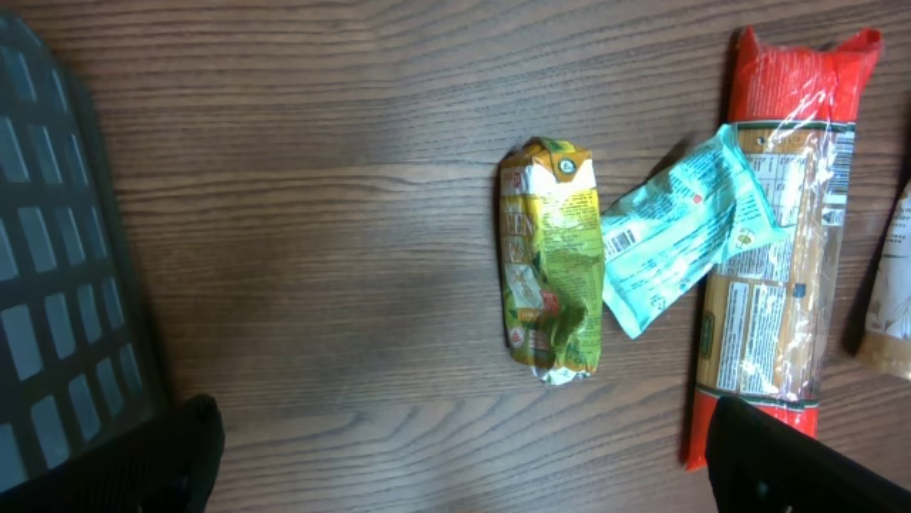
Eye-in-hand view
Please find the distance between the teal packet @ column 693, row 218 and the gripper's fingertips. I need it in cm. Reply in plain English.
25.4 cm in a straight line.
The barcode @ column 836, row 197: still ahead of the fingertips after they advance 14 cm in the direction they face? (Y/N)
Y.
Check: the barcode @ column 836, row 197 lies to the left of the end effector? (Y/N)
N.
